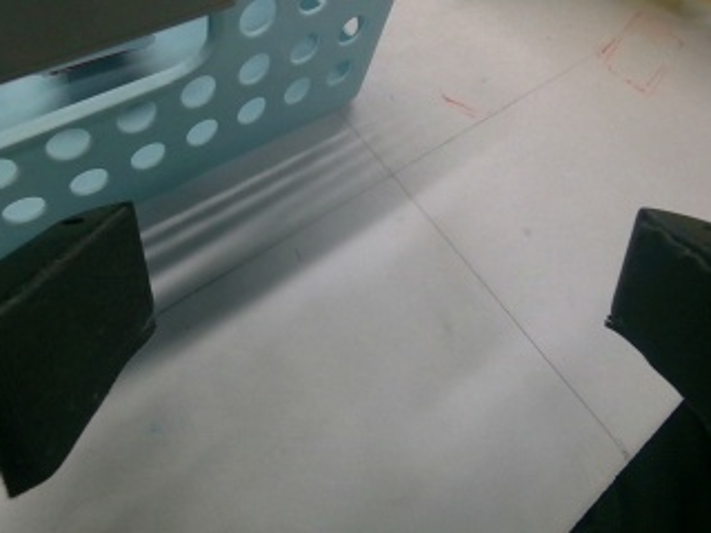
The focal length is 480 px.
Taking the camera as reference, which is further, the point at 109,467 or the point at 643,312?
the point at 109,467

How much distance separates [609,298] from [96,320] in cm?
14.6

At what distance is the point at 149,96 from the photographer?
99mm

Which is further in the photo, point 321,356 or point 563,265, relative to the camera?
point 563,265

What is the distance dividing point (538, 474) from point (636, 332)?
6.3 centimetres

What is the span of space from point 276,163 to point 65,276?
0.308 ft

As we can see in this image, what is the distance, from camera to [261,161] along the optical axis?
15.0 centimetres

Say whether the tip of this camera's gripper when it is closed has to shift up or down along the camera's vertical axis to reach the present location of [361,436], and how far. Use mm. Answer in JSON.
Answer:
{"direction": "down", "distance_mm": 48}

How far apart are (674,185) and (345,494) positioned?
0.161 meters

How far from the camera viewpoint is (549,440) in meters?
0.132

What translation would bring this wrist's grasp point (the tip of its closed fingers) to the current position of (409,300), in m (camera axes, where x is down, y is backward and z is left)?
(0.015, -0.033, -0.013)

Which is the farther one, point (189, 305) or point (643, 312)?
point (189, 305)

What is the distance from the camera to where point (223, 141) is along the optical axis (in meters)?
0.134

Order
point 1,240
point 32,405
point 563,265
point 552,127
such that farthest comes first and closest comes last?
1. point 552,127
2. point 563,265
3. point 1,240
4. point 32,405

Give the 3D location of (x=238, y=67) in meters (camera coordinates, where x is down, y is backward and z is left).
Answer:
(-0.046, -0.110, 0.027)

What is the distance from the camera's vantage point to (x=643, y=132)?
0.188m

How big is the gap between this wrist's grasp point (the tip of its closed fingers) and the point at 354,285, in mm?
34

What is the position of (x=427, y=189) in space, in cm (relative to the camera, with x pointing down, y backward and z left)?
(-2.5, -15.8, -2.4)

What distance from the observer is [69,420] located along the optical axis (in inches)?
2.58

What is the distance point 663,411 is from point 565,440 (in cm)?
3.5

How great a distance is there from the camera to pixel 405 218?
152mm

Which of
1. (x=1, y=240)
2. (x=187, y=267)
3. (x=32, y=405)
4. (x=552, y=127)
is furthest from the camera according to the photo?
(x=552, y=127)

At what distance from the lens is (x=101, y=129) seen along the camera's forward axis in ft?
0.327

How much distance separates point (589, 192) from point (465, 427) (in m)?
0.097

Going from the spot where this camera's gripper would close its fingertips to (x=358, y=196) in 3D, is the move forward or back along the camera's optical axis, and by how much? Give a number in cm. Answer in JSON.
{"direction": "forward", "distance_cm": 4.4}

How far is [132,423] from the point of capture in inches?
4.51

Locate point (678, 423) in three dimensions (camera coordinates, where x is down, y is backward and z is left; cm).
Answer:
(4.6, -14.1, -9.4)
